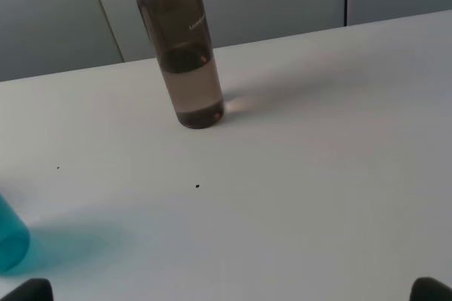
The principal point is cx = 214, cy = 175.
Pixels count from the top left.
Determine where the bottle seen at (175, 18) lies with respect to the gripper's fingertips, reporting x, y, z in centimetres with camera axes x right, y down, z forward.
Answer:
(-4.2, -19.1, 34.8)
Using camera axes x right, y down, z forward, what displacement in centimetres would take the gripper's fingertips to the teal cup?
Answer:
(-20.8, 2.5, 32.3)
